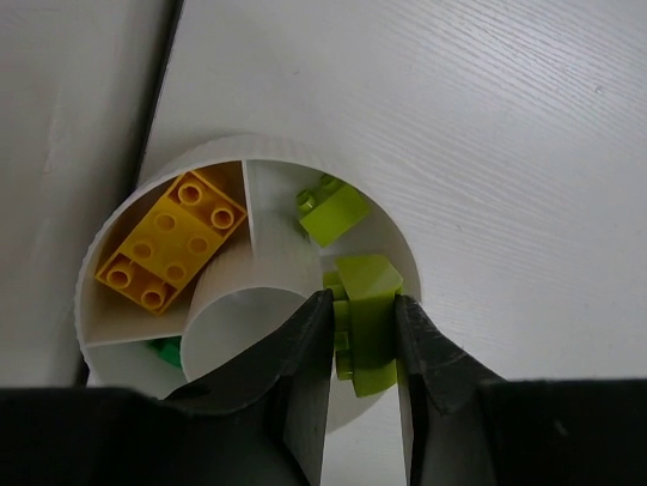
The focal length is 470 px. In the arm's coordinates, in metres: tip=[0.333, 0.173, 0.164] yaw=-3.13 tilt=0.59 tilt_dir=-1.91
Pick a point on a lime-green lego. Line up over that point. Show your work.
Lime-green lego: at (331, 207)
Going straight down, the gripper lands at: (363, 301)
Offset right in the picture: about 0.002 m
Offset up in the picture: about 0.009 m
Picture right, in the arm's axes = (cos(yaw), sin(yaw)) = (cos(-3.13), sin(-3.13)) = (-1.000, -0.012)
Picture up, in the arm's axes = (-sin(yaw), cos(yaw)) = (0.012, -1.000)
Move = offset right * picture right + offset up * picture up = 0.002 * (-1.000, -0.012) + 0.009 * (0.012, -1.000) = (-0.002, -0.009) m
New position = tip + move = (0.333, 0.173) + (-0.002, -0.009) = (0.331, 0.164) m
Distance to move = sqrt((-0.002)^2 + (-0.009)^2) = 0.009 m
Already lined up (within 0.02 m)? 0.009 < 0.02, so yes
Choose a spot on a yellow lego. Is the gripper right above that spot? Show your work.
Yellow lego: at (193, 219)
Going straight down, the gripper lands at: (363, 301)
Offset right in the picture: about -0.059 m
Offset up in the picture: about 0.013 m
Picture right, in the arm's axes = (cos(yaw), sin(yaw)) = (cos(-3.13), sin(-3.13)) = (-1.000, -0.012)
Picture up, in the arm's axes = (-sin(yaw), cos(yaw)) = (0.012, -1.000)
Move = offset right * picture right + offset up * picture up = -0.059 * (-1.000, -0.012) + 0.013 * (0.012, -1.000) = (0.059, -0.012) m
New position = tip + move = (0.333, 0.173) + (0.059, -0.012) = (0.392, 0.161) m
Distance to move = sqrt(0.059^2 + (-0.012)^2) = 0.060 m
Lined up (within 0.02 m)? 0.060 >= 0.02, so no
